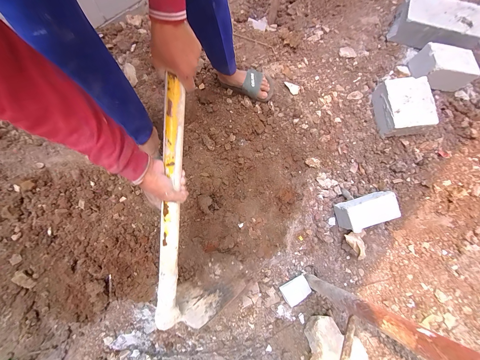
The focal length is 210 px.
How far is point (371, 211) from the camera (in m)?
0.785
